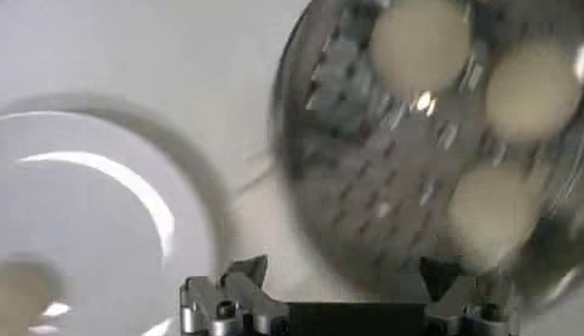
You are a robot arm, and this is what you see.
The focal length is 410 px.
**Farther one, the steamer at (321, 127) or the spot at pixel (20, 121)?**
spot at pixel (20, 121)

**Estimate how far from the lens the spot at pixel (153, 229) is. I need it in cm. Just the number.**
46.3

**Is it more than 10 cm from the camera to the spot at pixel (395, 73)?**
yes

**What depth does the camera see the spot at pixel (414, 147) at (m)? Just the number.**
0.334

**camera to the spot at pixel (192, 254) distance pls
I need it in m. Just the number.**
0.465

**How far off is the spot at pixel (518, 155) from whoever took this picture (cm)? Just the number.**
34.1

